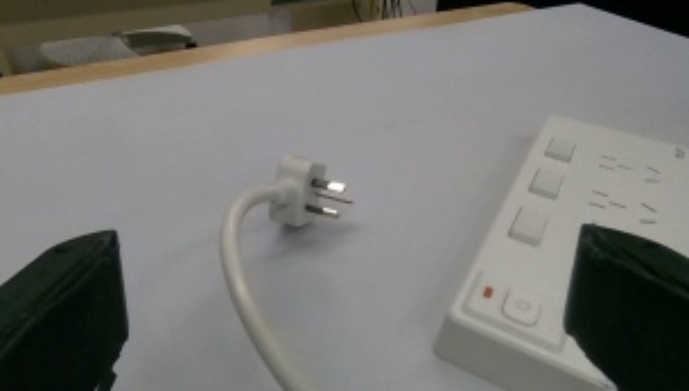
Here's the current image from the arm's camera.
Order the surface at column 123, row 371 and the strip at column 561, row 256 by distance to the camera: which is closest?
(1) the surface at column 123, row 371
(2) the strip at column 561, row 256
(1)
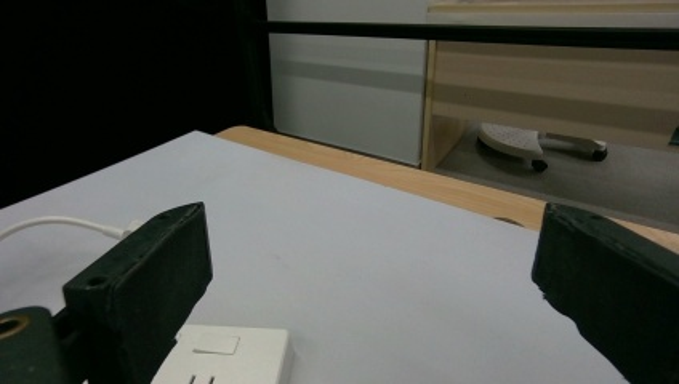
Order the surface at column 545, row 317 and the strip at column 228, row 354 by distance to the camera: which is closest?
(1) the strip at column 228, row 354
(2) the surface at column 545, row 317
(1)
